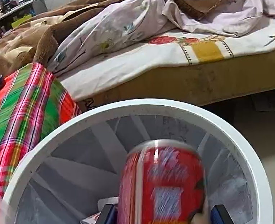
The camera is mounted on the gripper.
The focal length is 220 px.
Find the distance between the blurred red can seen at (163, 223) and the camera. Measure in centimetres.
8.1

Estimate the distance that separates the white bin seen at (257, 176) and the blurred red can seen at (163, 223). Measure in centimetres.
9.6

Identify the one closer to the camera: the surface at (96, 145) or the surface at (273, 100).
surface at (96, 145)

